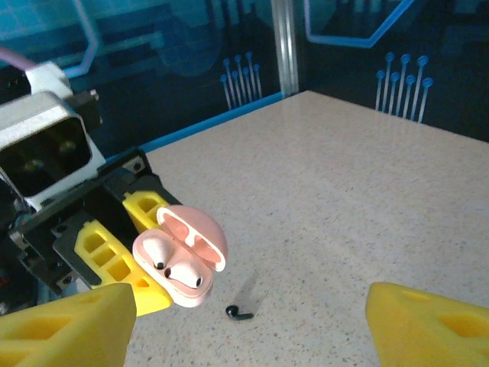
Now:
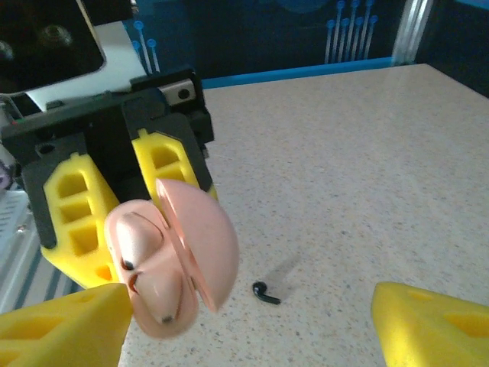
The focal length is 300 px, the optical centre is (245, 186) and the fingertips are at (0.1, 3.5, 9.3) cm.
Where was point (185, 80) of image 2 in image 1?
[135, 157]
